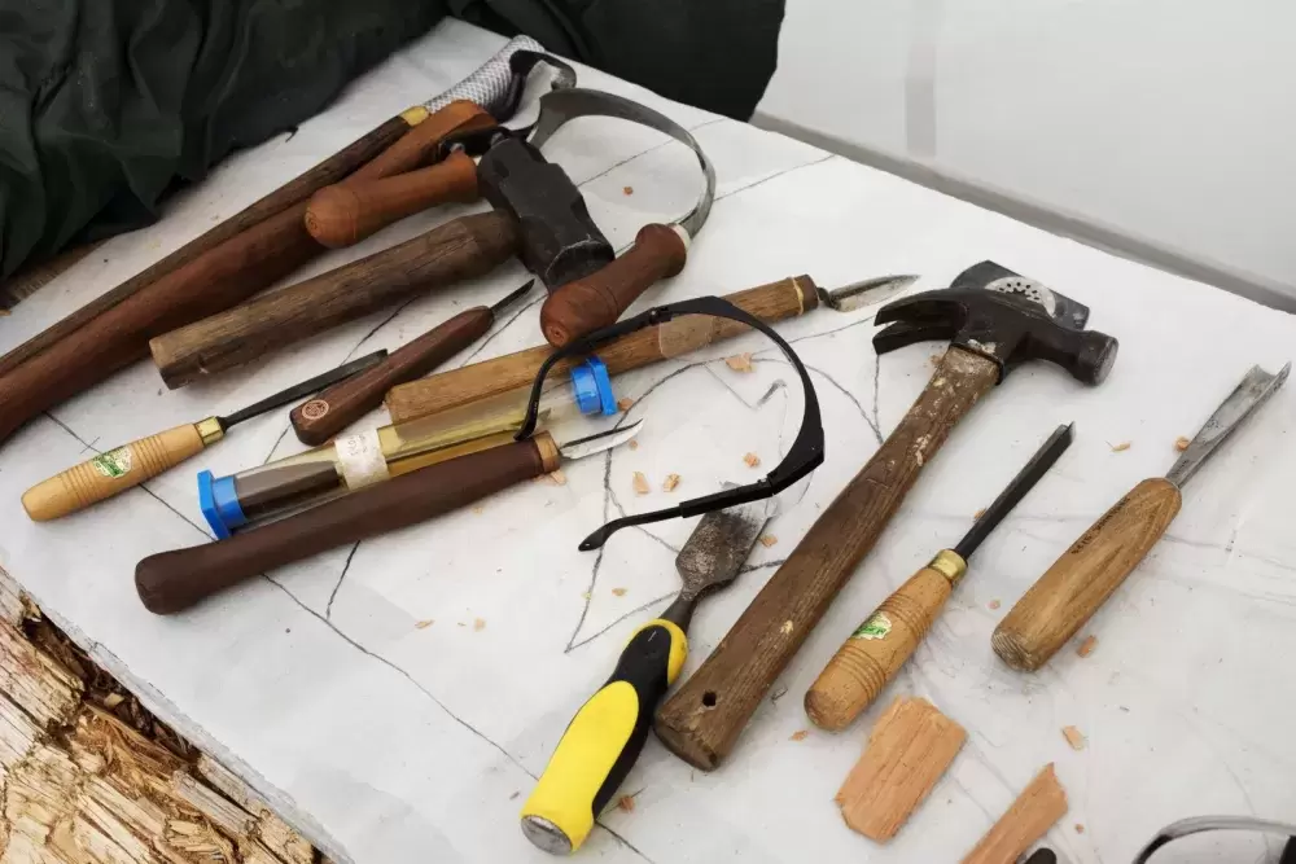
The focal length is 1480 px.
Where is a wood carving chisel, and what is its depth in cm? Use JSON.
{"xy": [357, 517], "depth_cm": 81.9}
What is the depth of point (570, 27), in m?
1.175
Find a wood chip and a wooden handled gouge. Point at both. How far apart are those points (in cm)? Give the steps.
Wood chip: pixel (898, 767), depth: about 73.2 cm
Wooden handled gouge: pixel (1117, 542), depth: about 76.5 cm
Gap across the image: about 16.1 cm
Depth gap = 76.5 - 73.2 = 3.3 cm
Straight-line distance = sqrt(gap across the image^2 + depth gap^2) = sqrt(16.1^2 + 3.3^2) = 16.4 cm
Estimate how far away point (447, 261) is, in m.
0.944
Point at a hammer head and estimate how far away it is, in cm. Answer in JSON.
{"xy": [1001, 324], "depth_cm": 85.9}
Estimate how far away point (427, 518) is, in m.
0.837
